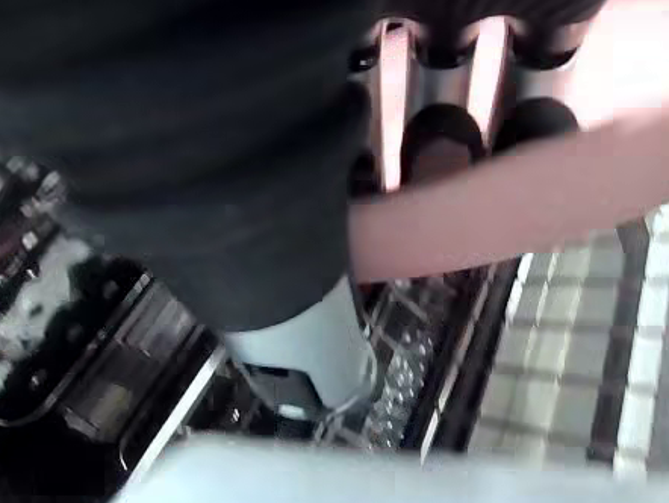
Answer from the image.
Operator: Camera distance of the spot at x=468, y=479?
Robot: Approximately 3.9 inches
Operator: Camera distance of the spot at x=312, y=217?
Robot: Approximately 3.1 inches
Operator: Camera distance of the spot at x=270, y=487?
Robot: Approximately 4.3 inches
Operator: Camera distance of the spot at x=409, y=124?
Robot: Approximately 4.2 inches
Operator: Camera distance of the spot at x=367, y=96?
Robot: Approximately 2.7 inches
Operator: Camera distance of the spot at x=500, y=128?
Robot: Approximately 3.9 inches
